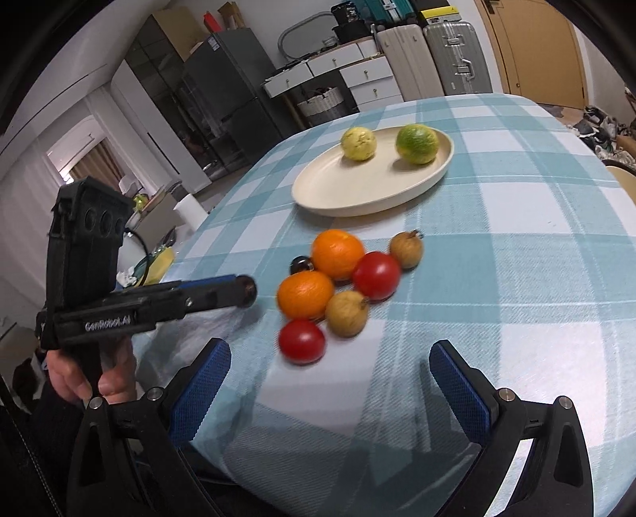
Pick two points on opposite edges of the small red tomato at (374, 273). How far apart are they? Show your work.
Real size ≈ 2.9 cm
Opposite edges: (358, 263), (396, 288)
Apparent size = sqrt((396 - 358)^2 + (288 - 263)^2) = 45 px
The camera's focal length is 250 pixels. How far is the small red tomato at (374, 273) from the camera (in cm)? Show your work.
Distance from the camera = focal length * real size / apparent size = 250 * 2.9 / 45 = 16.1 cm
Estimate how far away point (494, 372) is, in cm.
10.1
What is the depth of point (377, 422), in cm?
11.3
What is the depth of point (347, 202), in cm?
25.5
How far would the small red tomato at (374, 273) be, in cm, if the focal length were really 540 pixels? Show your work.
Distance from the camera = focal length * real size / apparent size = 540 * 2.9 / 45 = 34.8 cm
